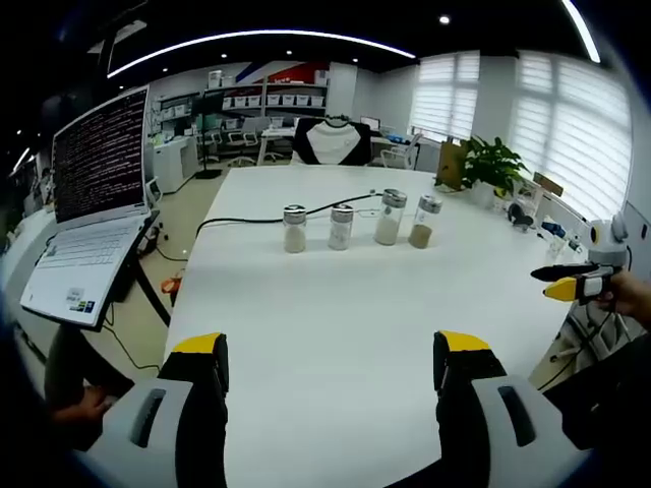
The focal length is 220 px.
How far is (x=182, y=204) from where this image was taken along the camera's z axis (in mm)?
2249

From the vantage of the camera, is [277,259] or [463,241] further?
[463,241]

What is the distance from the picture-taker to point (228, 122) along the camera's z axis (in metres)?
3.810

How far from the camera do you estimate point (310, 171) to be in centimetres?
98.8

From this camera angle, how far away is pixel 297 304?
13.04 inches

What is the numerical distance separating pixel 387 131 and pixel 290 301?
3.848 metres

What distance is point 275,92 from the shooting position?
377.9 cm

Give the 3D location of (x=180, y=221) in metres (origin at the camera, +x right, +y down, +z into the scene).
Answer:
(-1.679, -0.239, 1.925)

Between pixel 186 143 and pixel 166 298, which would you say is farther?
pixel 186 143

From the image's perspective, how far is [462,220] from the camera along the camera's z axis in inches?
27.57

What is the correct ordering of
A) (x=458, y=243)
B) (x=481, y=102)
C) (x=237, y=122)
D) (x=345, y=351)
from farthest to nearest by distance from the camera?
(x=237, y=122)
(x=481, y=102)
(x=458, y=243)
(x=345, y=351)

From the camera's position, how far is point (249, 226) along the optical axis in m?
0.518

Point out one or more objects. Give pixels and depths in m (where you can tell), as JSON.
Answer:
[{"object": "open laptop", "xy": [92, 193]}, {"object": "white bench", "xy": [336, 305], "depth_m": 0.339}, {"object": "green plant", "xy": [493, 163], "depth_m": 0.753}, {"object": "black cable", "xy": [270, 221]}]

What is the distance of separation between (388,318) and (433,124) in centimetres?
386.6

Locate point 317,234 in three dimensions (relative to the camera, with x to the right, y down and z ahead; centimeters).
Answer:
(-3.6, -2.0, 51.6)

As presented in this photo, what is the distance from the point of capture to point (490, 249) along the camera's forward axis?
54.1cm

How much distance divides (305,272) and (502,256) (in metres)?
0.597

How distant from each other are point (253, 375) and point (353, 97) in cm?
541.1
